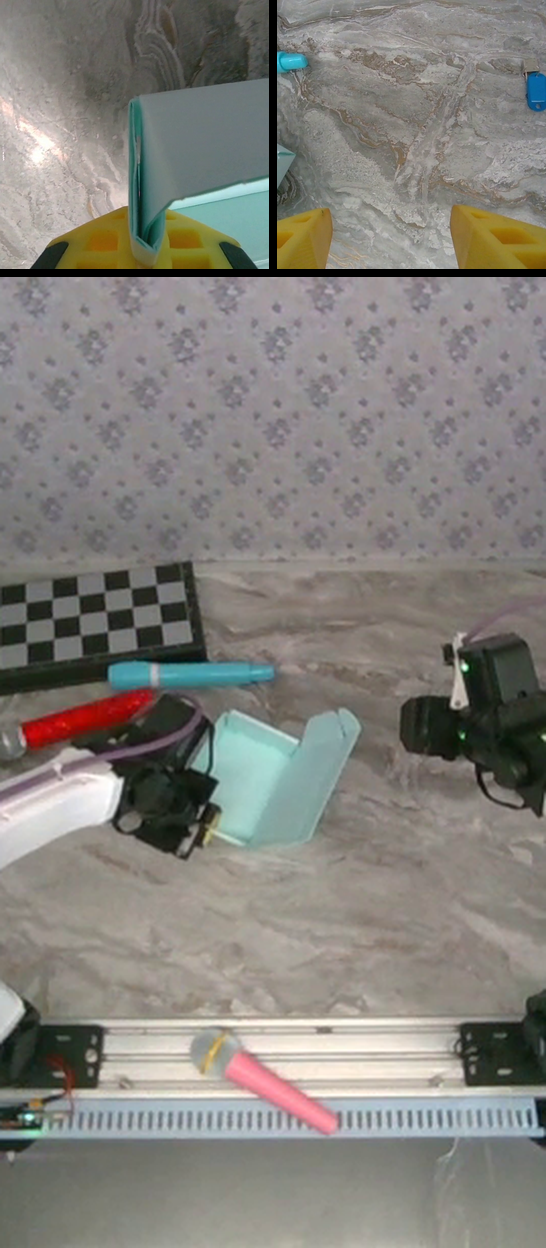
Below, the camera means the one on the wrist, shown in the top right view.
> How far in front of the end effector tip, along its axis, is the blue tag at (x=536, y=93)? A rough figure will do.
7 inches.
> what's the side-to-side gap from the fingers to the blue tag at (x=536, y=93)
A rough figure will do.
Best guess: 7 inches to the right.
